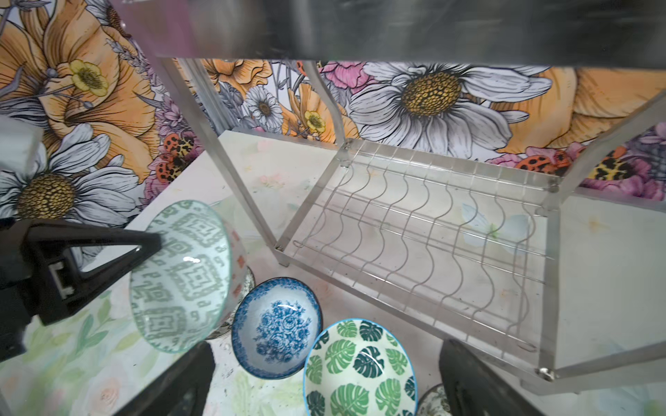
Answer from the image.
If the green diamond-patterned bowl located at <186, 285> were pushed sideways toward the image's middle, would it go right or left? Answer: right
If the photo were mistakenly rotated 180 degrees and then flipped left-to-right, which side of centre would the green diamond-patterned bowl located at <186, 285> be on, right or left? Answer: left
